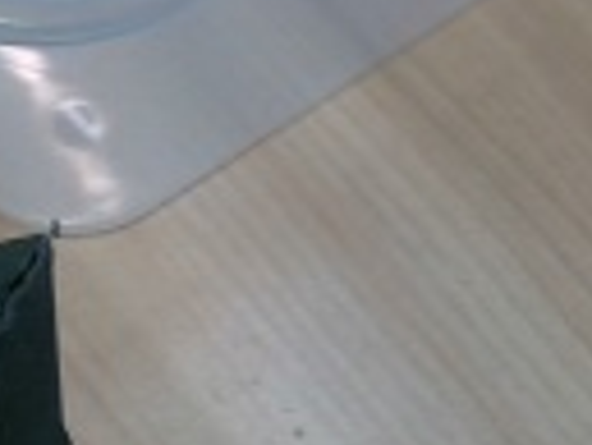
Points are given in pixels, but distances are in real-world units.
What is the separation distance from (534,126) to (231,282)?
0.284 feet

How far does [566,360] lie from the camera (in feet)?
0.746

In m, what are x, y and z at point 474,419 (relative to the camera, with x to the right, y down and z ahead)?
(0.039, 0.043, 0.219)

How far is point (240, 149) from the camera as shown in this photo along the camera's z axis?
234 millimetres

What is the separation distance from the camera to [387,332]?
0.224 m

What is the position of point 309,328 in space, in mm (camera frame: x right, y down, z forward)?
(3, 23, 222)

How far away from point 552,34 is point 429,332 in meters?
0.090

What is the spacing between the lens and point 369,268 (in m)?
0.229

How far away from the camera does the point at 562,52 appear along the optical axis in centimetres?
25.9

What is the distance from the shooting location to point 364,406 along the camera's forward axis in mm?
217

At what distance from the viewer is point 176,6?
0.142 m

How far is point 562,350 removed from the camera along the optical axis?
228 millimetres

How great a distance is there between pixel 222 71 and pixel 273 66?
0.60 inches

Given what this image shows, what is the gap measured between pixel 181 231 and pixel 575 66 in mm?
111

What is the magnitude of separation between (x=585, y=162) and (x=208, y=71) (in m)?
0.097

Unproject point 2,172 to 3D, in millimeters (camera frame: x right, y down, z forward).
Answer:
(-63, -11, 213)

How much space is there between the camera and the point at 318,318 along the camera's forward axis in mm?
223
